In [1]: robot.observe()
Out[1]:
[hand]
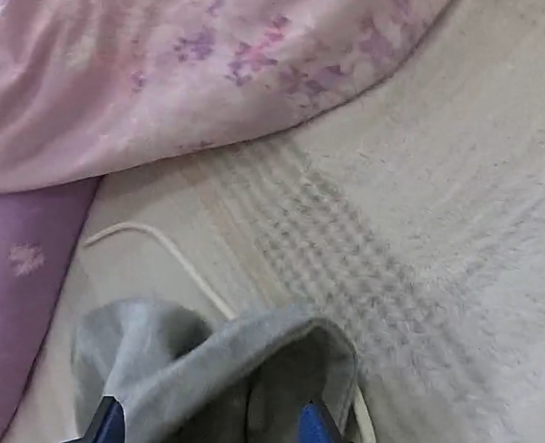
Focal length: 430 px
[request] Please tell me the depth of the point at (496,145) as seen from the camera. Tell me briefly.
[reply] The camera is 5.5 in from the point at (496,145).
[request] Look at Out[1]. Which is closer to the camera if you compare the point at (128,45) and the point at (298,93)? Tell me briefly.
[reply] The point at (298,93) is closer to the camera.
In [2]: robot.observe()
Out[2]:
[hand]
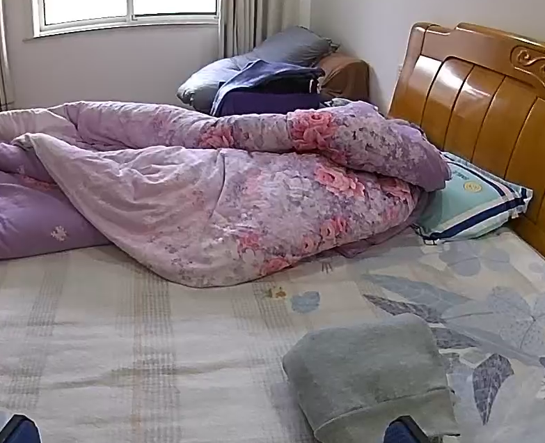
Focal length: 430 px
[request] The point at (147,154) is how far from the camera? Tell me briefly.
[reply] Looks like 40.9 in.
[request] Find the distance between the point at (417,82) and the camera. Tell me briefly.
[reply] Maybe 69.5 in.
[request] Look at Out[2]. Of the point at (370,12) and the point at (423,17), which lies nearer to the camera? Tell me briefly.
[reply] The point at (423,17).
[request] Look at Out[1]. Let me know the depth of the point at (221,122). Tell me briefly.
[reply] I'd say 8.8 in.
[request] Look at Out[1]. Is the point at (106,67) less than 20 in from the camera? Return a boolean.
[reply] True
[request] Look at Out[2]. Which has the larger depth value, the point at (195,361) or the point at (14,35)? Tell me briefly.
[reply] The point at (14,35) is more distant.
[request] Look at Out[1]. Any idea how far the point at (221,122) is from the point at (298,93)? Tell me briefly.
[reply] Straight line: 1.8 in.
